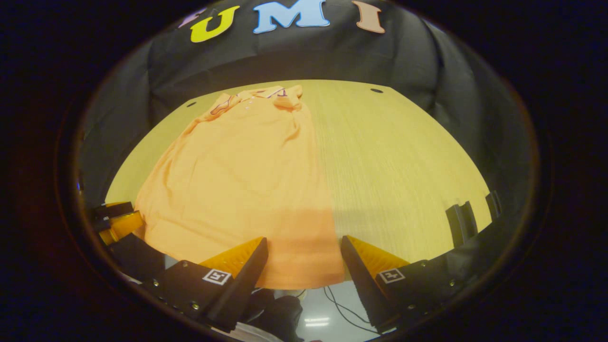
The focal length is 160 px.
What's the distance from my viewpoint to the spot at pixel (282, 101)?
around 31.4 cm

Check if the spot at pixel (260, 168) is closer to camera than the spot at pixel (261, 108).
yes

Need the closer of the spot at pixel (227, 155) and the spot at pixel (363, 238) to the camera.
the spot at pixel (363, 238)

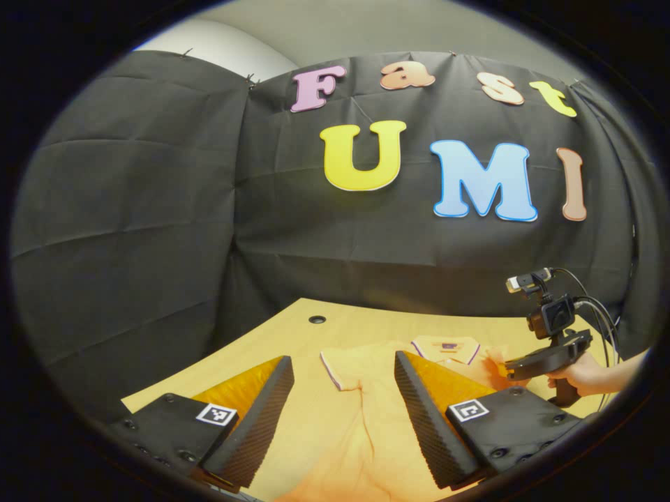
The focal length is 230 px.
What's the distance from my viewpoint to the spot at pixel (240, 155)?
around 104.4 cm

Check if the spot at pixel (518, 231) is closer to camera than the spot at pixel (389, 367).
no

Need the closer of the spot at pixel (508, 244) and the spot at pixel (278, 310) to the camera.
the spot at pixel (508, 244)

